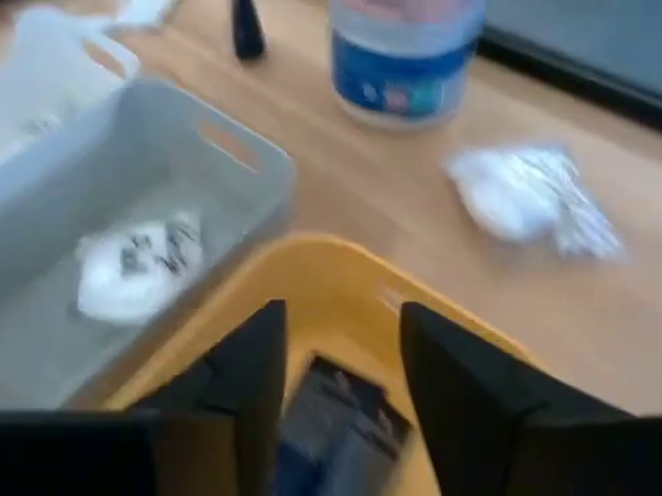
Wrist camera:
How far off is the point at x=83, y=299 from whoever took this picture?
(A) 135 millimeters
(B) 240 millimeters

B

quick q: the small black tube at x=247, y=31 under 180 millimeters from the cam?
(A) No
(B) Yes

A

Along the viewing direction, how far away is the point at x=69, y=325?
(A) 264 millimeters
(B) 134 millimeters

A

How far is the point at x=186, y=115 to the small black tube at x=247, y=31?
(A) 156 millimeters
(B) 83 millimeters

A

